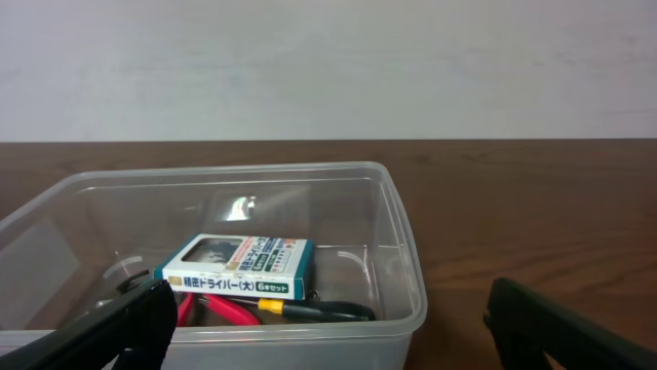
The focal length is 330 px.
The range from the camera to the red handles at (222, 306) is 281 mm.
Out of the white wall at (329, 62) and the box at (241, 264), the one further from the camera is the white wall.
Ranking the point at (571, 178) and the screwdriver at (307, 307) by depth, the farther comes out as the point at (571, 178).
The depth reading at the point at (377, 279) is 320 mm.
